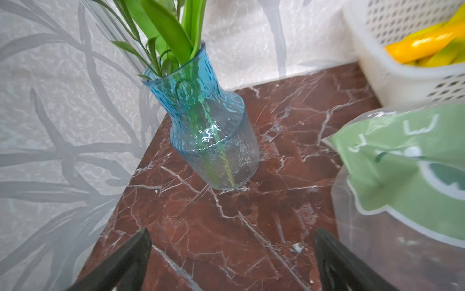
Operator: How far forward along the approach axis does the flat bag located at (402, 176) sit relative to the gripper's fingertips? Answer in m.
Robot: 0.067 m.
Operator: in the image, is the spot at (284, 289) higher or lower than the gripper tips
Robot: Lower.
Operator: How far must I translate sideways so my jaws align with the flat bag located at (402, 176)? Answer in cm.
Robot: 16.9 cm right.
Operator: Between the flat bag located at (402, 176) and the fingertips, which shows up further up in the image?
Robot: The flat bag located at (402, 176).
